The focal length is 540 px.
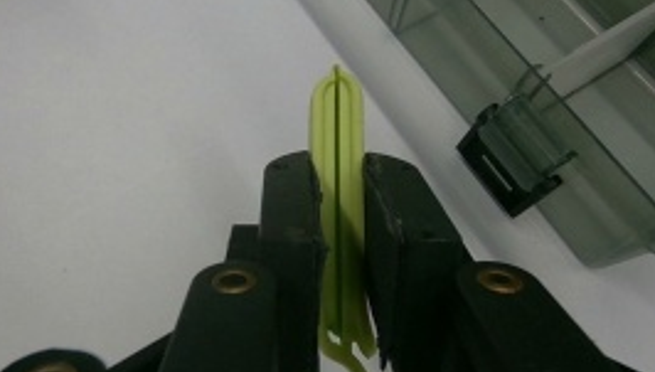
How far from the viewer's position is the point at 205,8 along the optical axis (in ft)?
0.594

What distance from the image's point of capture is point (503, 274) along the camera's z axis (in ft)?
0.239

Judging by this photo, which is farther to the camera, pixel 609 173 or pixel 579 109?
pixel 579 109

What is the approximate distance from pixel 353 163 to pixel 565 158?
0.069 meters

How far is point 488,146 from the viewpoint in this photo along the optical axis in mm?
146

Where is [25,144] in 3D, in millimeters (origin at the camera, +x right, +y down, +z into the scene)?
(-93, -13, 159)

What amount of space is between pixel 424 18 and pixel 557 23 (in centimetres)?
5.8

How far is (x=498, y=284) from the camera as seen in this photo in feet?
0.233

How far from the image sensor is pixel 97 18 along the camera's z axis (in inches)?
6.95

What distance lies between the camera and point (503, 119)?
0.455 ft

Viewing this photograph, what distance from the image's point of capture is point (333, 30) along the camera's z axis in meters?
0.181

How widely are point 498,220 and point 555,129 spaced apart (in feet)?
0.128

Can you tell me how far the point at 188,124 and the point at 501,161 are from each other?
0.304 ft

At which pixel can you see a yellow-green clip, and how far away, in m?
(336, 136), 0.087 m

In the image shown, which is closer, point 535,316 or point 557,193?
point 535,316

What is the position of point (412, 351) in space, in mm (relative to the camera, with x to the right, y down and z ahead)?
(12, 23, 78)

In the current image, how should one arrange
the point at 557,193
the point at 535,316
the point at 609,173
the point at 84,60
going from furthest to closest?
the point at 84,60, the point at 557,193, the point at 609,173, the point at 535,316

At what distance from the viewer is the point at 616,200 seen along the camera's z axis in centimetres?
12.8
